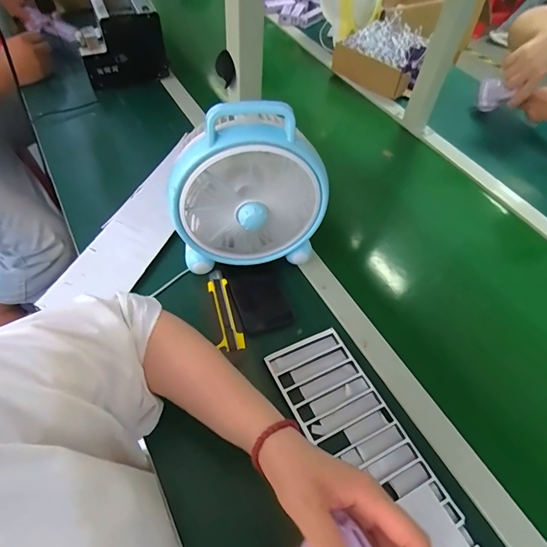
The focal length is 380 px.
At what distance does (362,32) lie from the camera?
1.017 metres

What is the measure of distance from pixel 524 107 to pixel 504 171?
9.27 inches

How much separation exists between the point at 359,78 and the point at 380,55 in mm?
68

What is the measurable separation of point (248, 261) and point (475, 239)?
869 millimetres

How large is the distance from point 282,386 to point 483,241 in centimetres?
93.6

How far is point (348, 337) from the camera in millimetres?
543

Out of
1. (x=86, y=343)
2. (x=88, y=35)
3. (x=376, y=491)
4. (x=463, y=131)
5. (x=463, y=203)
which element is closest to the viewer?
(x=376, y=491)

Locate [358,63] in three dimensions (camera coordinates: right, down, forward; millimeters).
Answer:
(214, -530, 971)

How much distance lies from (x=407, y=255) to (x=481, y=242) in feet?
0.716

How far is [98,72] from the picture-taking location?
0.859m

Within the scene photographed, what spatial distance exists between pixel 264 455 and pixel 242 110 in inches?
13.61

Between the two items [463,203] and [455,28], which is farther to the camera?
[463,203]

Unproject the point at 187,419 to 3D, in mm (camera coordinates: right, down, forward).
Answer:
(-131, 221, 583)

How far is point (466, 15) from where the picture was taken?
27.77 inches

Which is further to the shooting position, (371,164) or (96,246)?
(371,164)

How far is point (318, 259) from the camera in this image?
0.615 m

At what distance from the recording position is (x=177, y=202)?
0.478 m

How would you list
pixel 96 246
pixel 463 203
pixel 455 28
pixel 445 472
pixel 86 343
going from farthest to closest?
pixel 463 203, pixel 455 28, pixel 96 246, pixel 445 472, pixel 86 343

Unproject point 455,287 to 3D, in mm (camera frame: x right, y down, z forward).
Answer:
(588, 46, 1240)

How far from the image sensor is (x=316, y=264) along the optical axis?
2.015ft

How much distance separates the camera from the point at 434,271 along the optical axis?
4.003 feet

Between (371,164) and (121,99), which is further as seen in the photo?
(371,164)

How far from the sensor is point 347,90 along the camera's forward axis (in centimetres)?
106.8
